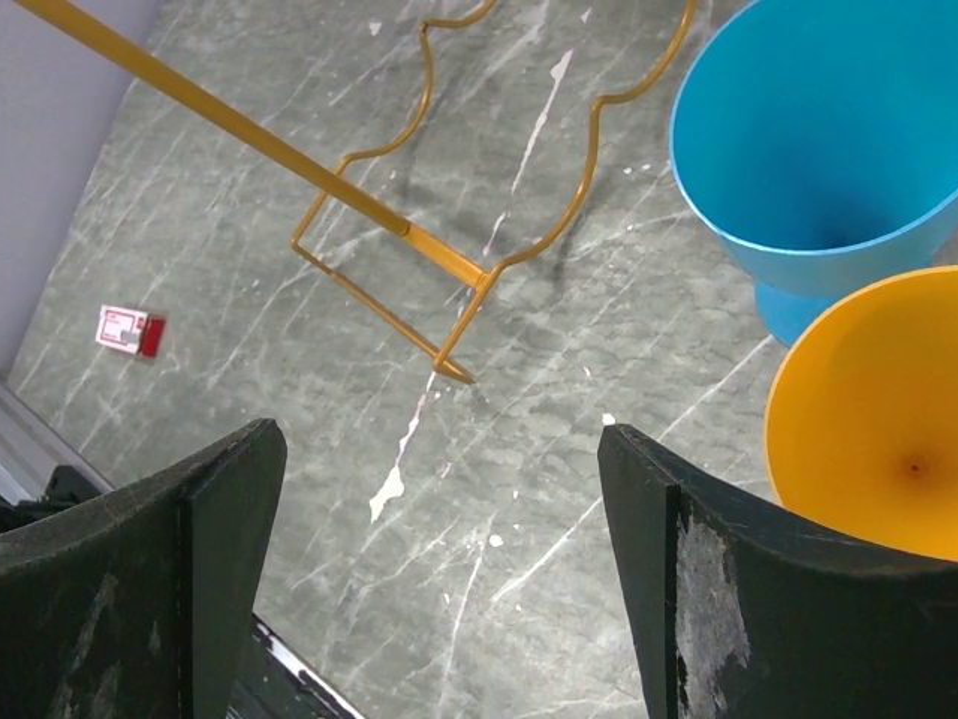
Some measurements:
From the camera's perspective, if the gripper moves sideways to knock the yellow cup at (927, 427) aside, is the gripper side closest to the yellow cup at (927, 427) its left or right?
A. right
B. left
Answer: A
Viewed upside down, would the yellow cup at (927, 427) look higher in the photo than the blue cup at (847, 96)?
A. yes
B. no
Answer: A
